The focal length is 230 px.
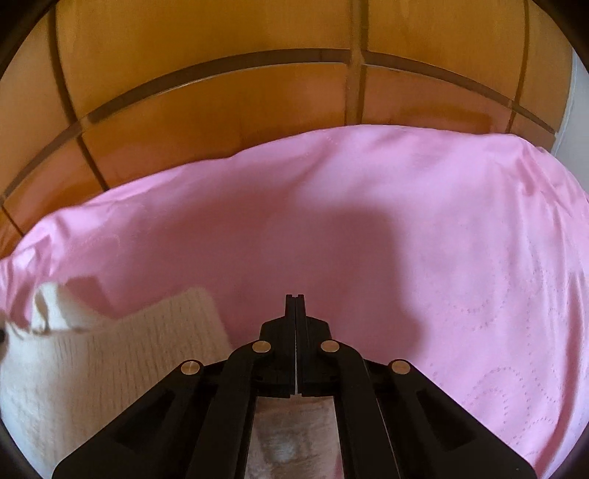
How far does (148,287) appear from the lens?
0.172 m

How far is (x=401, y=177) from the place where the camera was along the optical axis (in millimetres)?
223

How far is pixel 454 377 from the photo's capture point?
0.113 meters

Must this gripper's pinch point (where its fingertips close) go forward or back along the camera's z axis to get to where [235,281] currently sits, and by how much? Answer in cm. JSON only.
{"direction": "forward", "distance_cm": 4.3}

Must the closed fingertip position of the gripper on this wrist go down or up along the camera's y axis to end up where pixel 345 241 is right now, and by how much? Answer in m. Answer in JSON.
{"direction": "up", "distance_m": 0.041}

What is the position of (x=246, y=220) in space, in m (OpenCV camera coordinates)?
(-0.045, -0.025, 0.210)

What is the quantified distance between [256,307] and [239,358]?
0.283 feet

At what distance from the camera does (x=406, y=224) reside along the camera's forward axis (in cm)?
19.0

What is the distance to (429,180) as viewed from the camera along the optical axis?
221 mm

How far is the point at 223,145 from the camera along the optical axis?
27.4 cm

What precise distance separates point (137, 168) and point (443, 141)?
17.44 inches

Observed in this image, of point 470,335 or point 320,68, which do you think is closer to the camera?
point 470,335

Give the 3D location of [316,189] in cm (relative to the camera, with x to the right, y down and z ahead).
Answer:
(2.1, -5.6, 21.7)

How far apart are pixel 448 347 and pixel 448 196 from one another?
0.167 meters

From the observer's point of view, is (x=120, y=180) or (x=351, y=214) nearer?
(x=351, y=214)

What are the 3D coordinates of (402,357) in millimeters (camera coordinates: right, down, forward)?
(72, 74, 128)

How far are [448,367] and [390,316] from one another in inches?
2.48

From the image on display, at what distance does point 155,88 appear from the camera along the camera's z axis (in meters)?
0.187

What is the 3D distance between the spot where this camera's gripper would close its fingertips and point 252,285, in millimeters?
53

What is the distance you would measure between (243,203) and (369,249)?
0.428ft

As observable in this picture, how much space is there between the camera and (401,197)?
0.686ft

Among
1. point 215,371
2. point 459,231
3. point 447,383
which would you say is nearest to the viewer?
point 215,371

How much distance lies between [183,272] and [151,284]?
0.036 meters

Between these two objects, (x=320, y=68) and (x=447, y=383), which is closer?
(x=447, y=383)

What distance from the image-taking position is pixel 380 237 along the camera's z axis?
0.184 meters

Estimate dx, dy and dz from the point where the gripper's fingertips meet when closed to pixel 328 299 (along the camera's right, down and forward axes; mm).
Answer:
(22, 0, 28)

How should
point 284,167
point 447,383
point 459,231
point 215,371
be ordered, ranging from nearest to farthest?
point 215,371, point 447,383, point 459,231, point 284,167
